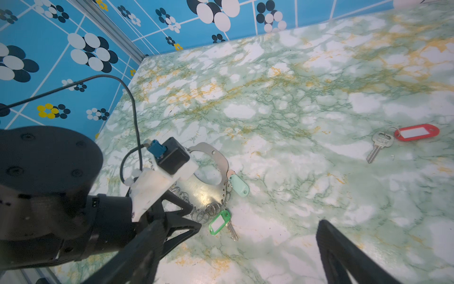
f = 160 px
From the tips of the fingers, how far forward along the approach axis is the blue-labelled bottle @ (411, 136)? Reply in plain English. I can't spot any blue-labelled bottle.
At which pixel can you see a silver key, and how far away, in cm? (380, 144), 24.6 centimeters
